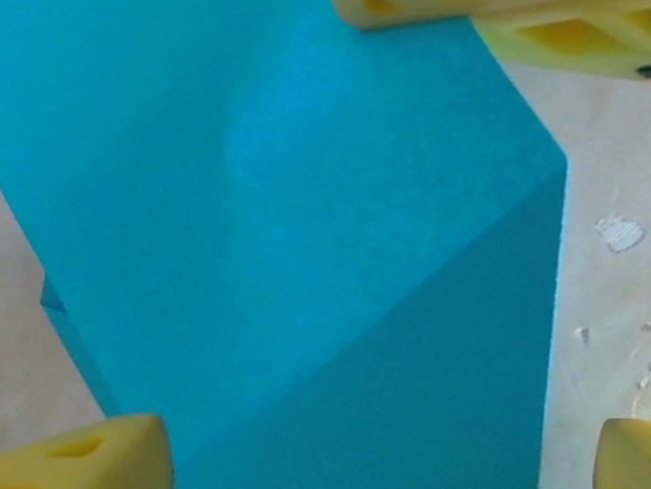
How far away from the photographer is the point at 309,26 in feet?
0.271

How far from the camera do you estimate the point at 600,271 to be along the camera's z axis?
0.399 feet

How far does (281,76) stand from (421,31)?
19 mm

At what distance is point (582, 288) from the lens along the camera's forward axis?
12.2cm

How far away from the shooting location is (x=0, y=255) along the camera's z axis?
0.150 metres

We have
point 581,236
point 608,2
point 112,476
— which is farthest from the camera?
point 581,236

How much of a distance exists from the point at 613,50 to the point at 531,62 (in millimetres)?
11

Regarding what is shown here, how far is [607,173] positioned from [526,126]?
0.063 meters

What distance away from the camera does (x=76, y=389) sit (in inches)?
5.61

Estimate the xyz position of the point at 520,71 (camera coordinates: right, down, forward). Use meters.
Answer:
(0.038, -0.034, 0.129)

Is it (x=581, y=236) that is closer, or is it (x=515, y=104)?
(x=515, y=104)

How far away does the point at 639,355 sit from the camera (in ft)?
0.389

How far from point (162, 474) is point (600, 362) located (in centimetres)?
7.6

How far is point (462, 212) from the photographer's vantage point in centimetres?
7.3

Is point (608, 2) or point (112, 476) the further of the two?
point (112, 476)

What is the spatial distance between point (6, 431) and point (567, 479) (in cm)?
11.1

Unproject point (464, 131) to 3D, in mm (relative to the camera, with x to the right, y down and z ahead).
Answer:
(15, -12, 72)

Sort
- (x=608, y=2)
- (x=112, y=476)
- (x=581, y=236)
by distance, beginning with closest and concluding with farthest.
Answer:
1. (x=608, y=2)
2. (x=112, y=476)
3. (x=581, y=236)

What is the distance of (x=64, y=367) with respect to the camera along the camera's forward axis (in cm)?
14.3

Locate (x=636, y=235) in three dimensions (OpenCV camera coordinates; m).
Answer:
(0.057, -0.002, 0.121)

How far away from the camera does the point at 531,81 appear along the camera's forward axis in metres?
0.128

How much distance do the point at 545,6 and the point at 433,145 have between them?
20 mm
